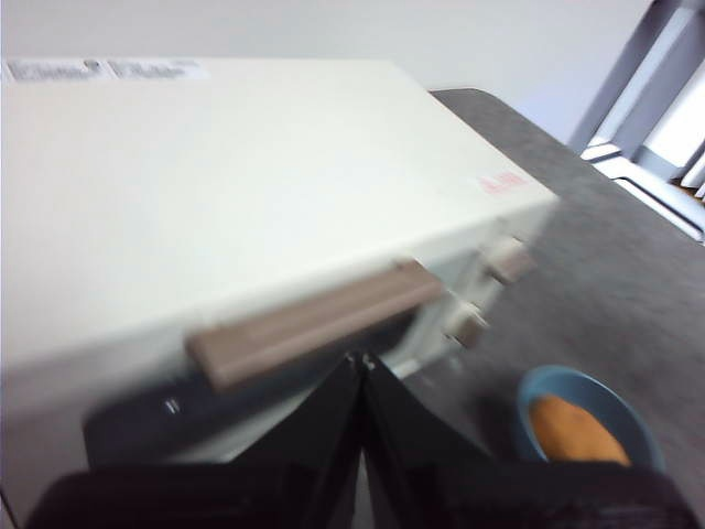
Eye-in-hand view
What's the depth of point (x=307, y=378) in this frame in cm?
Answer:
33.0 centimeters
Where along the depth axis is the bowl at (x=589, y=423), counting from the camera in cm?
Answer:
41.7 centimeters
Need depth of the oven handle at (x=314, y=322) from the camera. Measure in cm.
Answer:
23.8 centimeters
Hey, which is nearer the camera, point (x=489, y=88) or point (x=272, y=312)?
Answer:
point (x=272, y=312)
